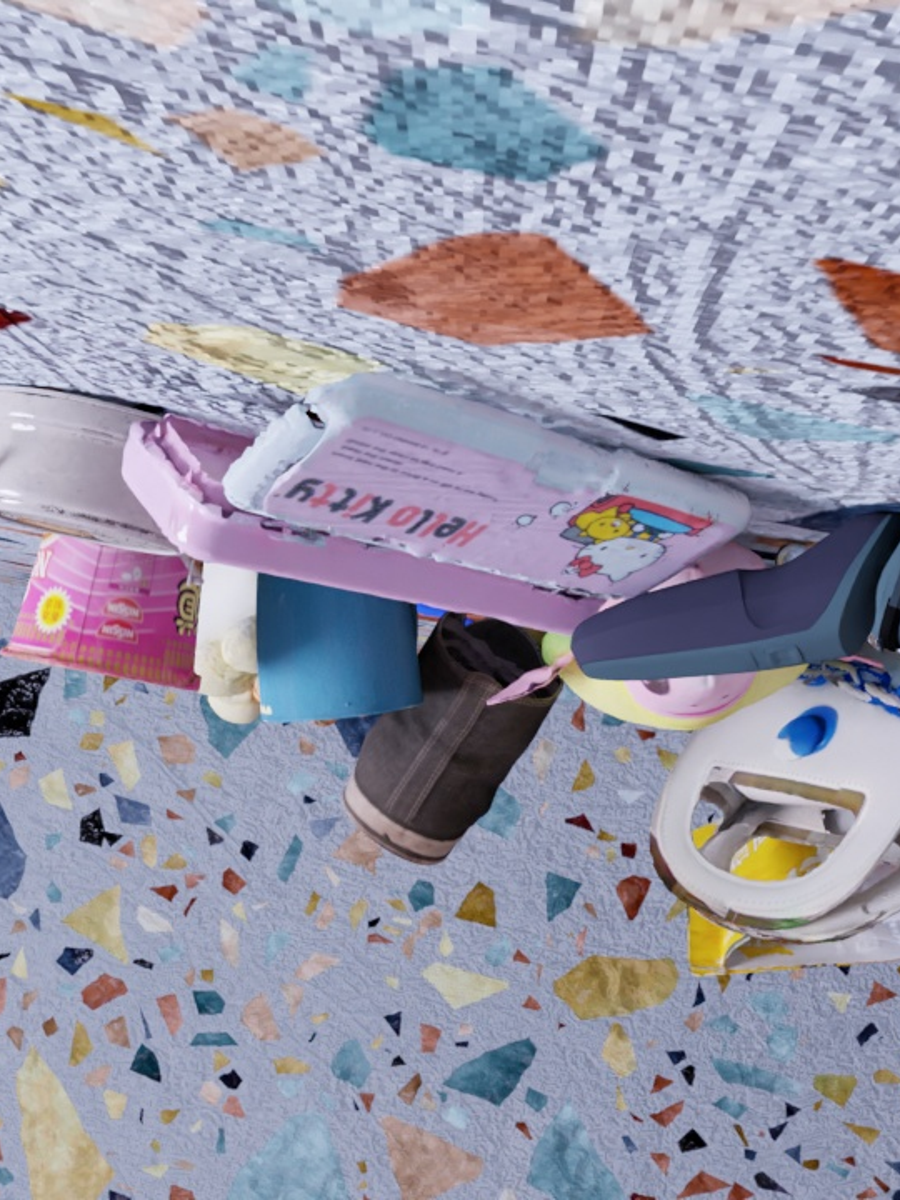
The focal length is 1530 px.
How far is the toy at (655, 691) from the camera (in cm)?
76.1
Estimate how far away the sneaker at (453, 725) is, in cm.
91.2
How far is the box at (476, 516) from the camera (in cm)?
55.3
